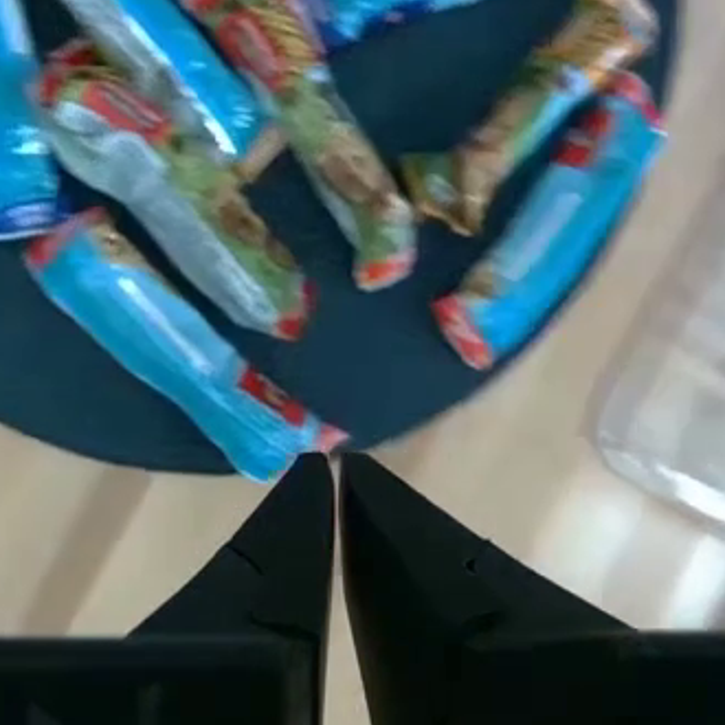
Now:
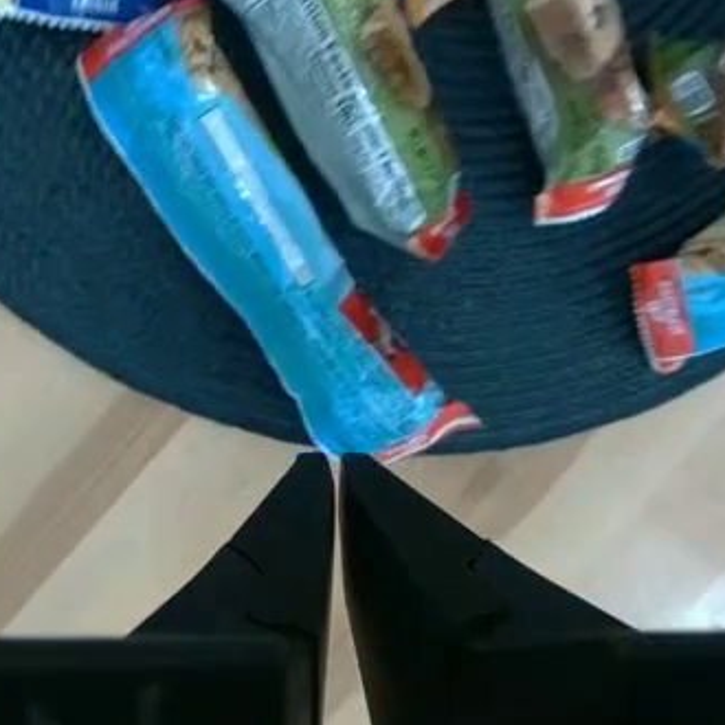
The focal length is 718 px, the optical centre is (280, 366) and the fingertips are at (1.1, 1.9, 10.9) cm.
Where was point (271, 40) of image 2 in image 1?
[153, 217]
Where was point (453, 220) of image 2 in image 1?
[304, 303]
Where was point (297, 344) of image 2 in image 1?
[213, 412]
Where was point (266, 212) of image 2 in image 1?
[175, 334]
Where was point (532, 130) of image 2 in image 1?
[344, 231]
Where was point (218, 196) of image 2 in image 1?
[141, 331]
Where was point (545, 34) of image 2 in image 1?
[331, 175]
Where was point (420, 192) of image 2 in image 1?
[273, 298]
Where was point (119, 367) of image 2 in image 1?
[100, 451]
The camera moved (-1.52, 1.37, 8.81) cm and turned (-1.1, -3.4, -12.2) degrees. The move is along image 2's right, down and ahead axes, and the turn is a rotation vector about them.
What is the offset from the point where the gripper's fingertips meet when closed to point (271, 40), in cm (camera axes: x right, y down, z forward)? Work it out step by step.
Match in image 1: (153, 217)
Lens distortion: small
Corrected for the turn = (153, 217) rotated by (1.1, 3.4, 12.2) degrees = (231, 185)
Parallax in y = 185 - 40 = 145 px
Pixels from centre = 185 - 366 = -181 px
Depth = (focal length * move down - pixels from centre * move ahead) / parallax = (718 * 1.37 - (-181) * 8.81) / 145 = (983.66 - (-1594.61)) / 145 = 2578.27 / 145 = 17.8 cm
Right of the camera = (x - centre x) * depth / focal length = (271 - 280) * 17.8 / 718 = -0.2 cm
Down from the camera = (y - centre y) * depth / focal length = (40 - 366) * 17.8 / 718 = -8.1 cm
From the fingertips = (right, down, depth) - fingertips = (-0.2, -8.1, 17.8) - (1.1, 1.9, 10.9) = (-1.3, -10.0, 6.9) cm
Would the fingertips close on that exact spot? no
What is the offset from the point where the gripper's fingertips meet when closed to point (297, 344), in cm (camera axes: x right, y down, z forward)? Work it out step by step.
Match in image 1: (213, 412)
Lens distortion: small
Corrected for the turn = (213, 412) rotated by (1.1, 3.4, 12.2) degrees = (249, 388)
Parallax in x = 249 - 297 = -48 px
Pixels from centre = 249 - 280 = -31 px
Depth = (focal length * move right - pixels from centre * move ahead) / parallax = (718 * (-1.52) - (-31) * 8.81) / (-48) = (-1091.36 - (-273.11)) / (-48) = -818.25 / (-48) = 17.0 cm
Right of the camera = (x - centre x) * depth / focal length = (297 - 280) * 17.0 / 718 = 0.4 cm
Down from the camera = (y - centre y) * depth / focal length = (344 - 366) * 17.0 / 718 = -0.5 cm
From the fingertips = (right, down, depth) - fingertips = (0.4, -0.5, 17.0) - (1.1, 1.9, 10.9) = (-0.7, -2.4, 6.1) cm
Would the fingertips close on that exact spot? no
